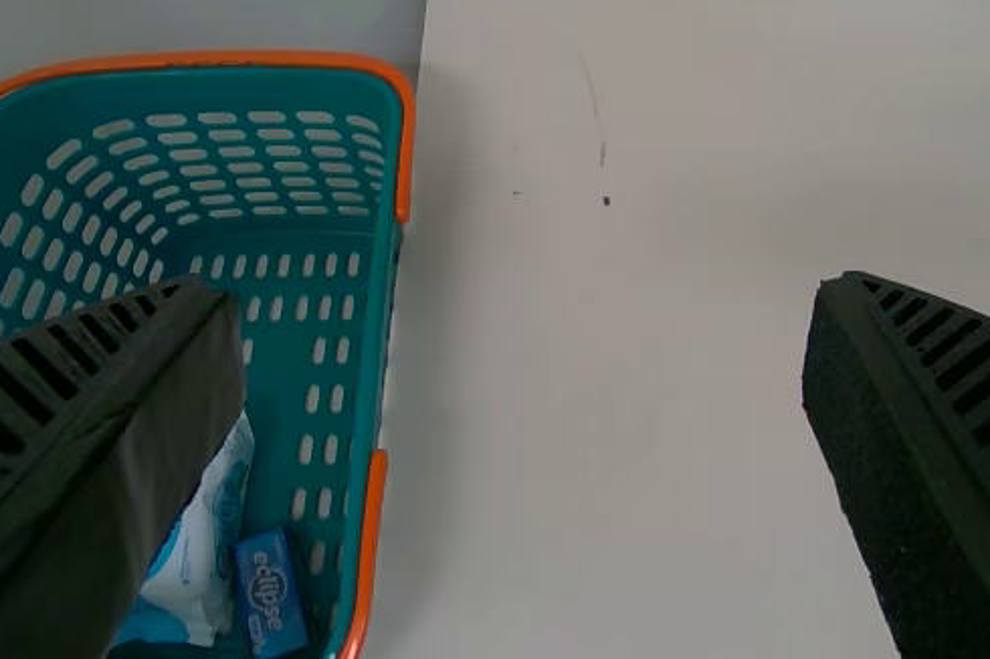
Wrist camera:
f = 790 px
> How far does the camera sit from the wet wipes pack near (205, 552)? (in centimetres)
49.3
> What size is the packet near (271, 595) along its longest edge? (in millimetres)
77
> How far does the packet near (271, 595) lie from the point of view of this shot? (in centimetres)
50.4
